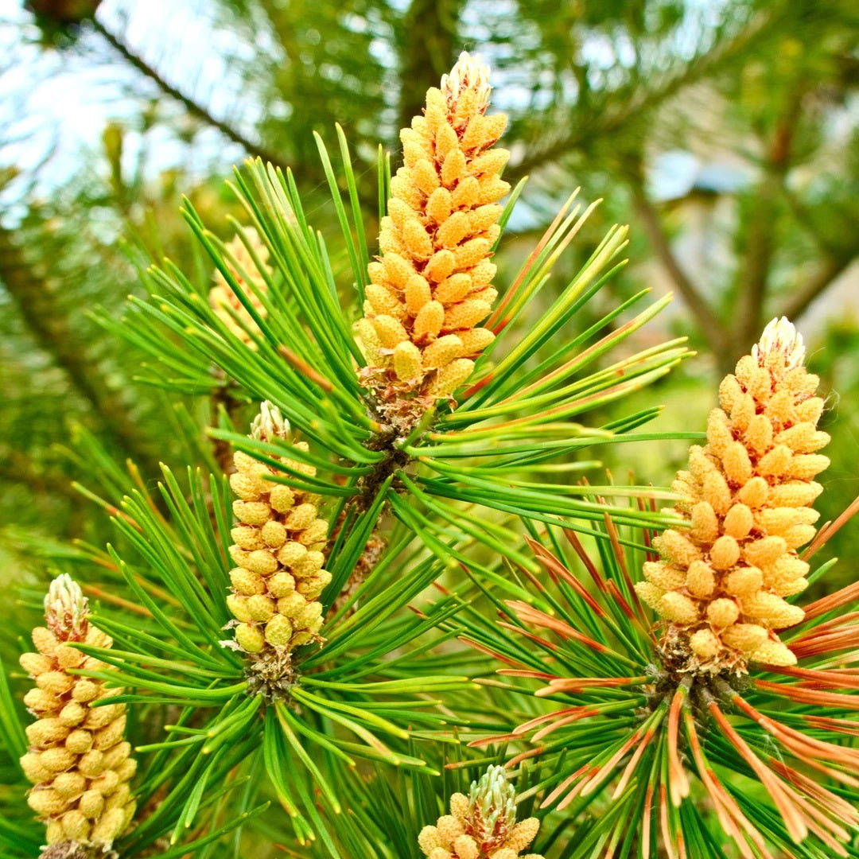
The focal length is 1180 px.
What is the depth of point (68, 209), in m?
0.464
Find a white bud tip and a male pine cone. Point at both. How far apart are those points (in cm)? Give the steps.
White bud tip: at (66, 608), depth ≈ 24.1 cm
Male pine cone: at (437, 246), depth ≈ 23.9 cm
Offset across the image ≈ 10.5 cm
Depth offset = 24.1 - 23.9 = 0.2 cm
Total distance = √(offset across the image² + depth offset²) = √(10.5² + 0.2²) = 10.5 cm
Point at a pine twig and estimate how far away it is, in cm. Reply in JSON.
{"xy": [186, 99], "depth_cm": 50.8}
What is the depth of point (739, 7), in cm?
56.3
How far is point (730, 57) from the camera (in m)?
0.550
